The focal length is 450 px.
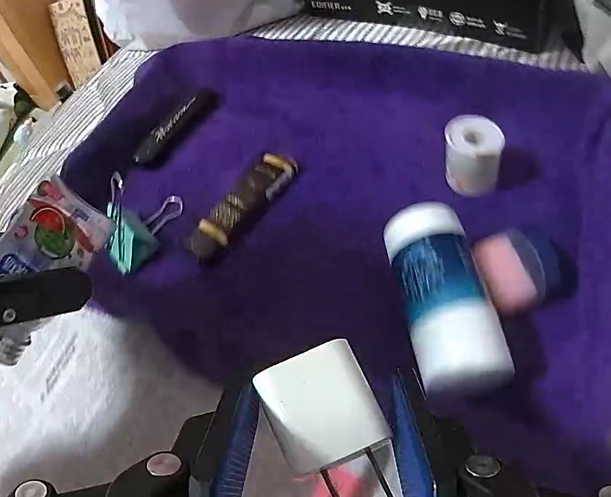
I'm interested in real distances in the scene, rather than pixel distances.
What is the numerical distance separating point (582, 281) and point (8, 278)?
0.233 meters

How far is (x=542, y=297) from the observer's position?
0.568ft

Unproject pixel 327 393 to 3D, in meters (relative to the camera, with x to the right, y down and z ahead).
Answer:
(0.005, 0.035, 0.103)

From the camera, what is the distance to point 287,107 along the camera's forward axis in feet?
0.979

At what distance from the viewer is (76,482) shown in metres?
0.188

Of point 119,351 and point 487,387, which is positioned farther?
point 119,351

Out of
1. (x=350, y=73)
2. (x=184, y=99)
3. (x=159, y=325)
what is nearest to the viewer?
(x=159, y=325)

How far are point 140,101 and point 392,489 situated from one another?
30.6 cm

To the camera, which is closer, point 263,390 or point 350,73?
point 263,390

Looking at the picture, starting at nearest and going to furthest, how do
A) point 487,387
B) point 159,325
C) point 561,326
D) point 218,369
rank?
1. point 487,387
2. point 561,326
3. point 218,369
4. point 159,325

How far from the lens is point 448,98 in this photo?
255 mm

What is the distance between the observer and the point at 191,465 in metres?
0.076

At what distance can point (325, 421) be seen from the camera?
0.329 feet

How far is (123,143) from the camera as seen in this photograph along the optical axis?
30.4 cm

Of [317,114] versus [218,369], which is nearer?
[218,369]

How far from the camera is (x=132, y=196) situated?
0.289 meters

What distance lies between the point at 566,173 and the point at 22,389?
1.132ft

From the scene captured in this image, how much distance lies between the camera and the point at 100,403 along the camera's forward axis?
213mm

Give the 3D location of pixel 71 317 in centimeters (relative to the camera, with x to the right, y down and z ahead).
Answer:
(-14.7, 4.2, 25.1)

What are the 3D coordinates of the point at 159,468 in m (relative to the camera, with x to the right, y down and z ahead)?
(-0.028, 0.041, 0.074)

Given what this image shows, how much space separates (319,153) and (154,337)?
143 mm

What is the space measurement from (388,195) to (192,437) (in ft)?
0.587

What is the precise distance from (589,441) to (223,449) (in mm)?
116
